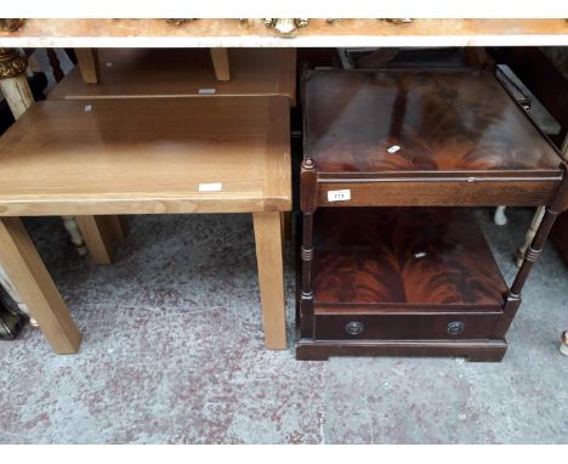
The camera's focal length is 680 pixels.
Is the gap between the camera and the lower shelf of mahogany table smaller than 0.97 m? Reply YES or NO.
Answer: NO.
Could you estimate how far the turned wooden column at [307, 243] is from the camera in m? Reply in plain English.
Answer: About 1.36 m from the camera.
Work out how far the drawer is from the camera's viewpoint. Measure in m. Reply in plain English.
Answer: The depth is 1.51 m.
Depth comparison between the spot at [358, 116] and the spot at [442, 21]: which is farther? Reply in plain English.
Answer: The spot at [358, 116] is deeper.
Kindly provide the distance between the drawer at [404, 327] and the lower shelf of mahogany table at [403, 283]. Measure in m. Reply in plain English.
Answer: It's about 0.10 m.
